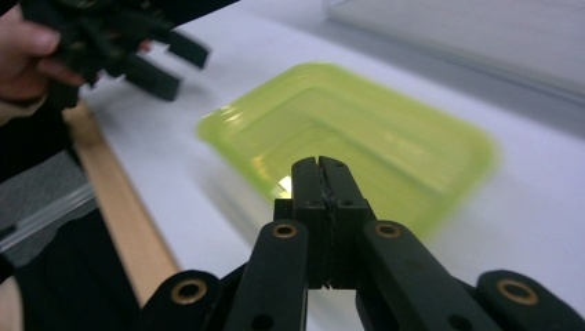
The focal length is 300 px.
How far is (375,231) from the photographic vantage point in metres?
0.071

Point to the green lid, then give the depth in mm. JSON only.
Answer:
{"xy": [358, 130], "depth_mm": 248}

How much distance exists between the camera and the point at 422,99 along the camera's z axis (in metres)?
0.263

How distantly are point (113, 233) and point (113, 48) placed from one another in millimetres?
142

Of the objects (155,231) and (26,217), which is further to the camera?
(26,217)

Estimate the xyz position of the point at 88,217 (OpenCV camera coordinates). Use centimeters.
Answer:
(-24.0, 6.2, 35.3)

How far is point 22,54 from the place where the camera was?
236mm

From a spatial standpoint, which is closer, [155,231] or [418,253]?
[418,253]

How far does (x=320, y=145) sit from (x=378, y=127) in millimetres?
51

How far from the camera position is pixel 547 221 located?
0.579ft

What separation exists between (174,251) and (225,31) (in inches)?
12.90

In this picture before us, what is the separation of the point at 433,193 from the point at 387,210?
1.36 inches

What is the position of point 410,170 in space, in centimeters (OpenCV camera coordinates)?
(8.5, 0.4, 21.6)

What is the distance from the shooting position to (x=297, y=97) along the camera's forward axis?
28.2cm

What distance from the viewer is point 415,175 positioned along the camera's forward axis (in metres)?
0.212

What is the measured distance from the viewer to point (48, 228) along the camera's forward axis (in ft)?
3.885

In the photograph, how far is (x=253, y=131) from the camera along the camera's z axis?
25.8 cm

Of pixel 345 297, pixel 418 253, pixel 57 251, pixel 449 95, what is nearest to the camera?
pixel 418 253
